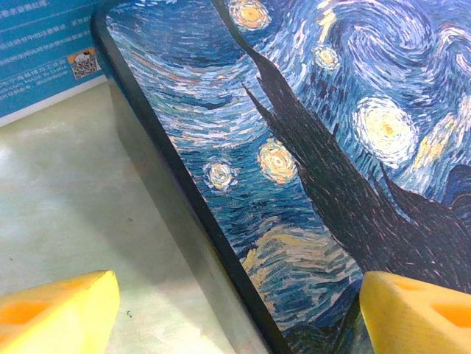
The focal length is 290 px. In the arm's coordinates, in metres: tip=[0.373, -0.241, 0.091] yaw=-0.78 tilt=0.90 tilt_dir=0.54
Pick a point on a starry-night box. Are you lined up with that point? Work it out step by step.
Starry-night box: at (331, 147)
Going straight down, the gripper lands at: (238, 267)
Offset right in the image ≈ 0.032 m
Offset up in the image ≈ 0.043 m
Image right, in the arm's axes = (cos(yaw), sin(yaw)) = (cos(-0.78), sin(-0.78)) = (0.711, -0.703)
Image up, in the arm's axes = (-sin(yaw), cos(yaw)) = (0.703, 0.711)
Move = offset right × image right + offset up × image up = 0.032 × (0.711, -0.703) + 0.043 × (0.703, 0.711) = (0.053, 0.008) m
Goal = tip + move = (0.373, -0.241) + (0.053, 0.008) = (0.426, -0.233) m
Length of the move = √(0.053² + 0.008²) = 0.054 m
Lined up (within 0.02 m)? 0.054 ≥ 0.02, so no
